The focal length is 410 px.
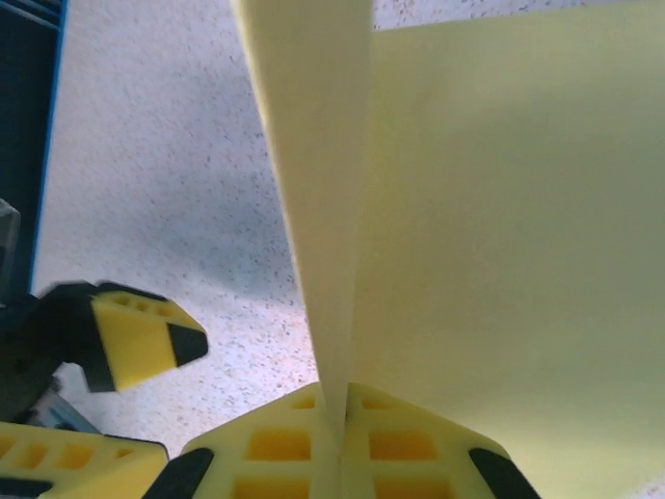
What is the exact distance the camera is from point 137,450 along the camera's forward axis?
0.465ft

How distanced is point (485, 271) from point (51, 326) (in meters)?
0.220

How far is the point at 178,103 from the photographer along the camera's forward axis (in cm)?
38.9

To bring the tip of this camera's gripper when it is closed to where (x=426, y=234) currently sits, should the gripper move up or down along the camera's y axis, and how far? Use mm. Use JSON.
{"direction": "up", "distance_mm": 44}

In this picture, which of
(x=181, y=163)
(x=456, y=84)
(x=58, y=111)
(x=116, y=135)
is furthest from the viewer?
(x=58, y=111)

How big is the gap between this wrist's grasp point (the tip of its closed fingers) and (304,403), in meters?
0.016

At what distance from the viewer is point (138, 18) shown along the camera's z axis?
0.450m

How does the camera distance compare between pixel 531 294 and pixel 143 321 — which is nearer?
pixel 531 294

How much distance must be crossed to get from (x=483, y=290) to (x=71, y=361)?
221mm

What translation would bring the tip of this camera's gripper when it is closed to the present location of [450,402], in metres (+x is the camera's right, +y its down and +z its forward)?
(0.054, 0.036, 0.100)

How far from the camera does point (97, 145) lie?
1.620ft

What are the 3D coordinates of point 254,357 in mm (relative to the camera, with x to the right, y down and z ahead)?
(-59, 77, 302)

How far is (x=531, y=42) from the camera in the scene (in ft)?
0.603

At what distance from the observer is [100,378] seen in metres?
0.224

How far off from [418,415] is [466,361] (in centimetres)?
12.9

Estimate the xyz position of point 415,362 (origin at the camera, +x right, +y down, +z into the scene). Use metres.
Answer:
(0.040, 0.053, 0.200)

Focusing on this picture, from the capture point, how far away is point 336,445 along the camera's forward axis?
6.4 cm

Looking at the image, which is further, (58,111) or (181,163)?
(58,111)

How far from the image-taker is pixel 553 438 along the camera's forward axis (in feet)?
0.577

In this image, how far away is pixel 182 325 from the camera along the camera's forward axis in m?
0.218

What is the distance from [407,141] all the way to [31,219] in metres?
0.627

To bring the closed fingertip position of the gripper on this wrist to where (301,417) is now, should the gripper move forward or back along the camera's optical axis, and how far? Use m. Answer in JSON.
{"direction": "back", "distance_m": 0.020}

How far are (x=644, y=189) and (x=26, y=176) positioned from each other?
723 millimetres

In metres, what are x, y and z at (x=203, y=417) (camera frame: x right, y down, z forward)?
(-0.108, 0.135, 0.334)

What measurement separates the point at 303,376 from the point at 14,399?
0.155 m

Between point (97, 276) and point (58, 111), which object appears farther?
point (58, 111)

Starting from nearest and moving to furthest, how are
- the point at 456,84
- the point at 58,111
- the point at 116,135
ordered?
the point at 456,84
the point at 116,135
the point at 58,111
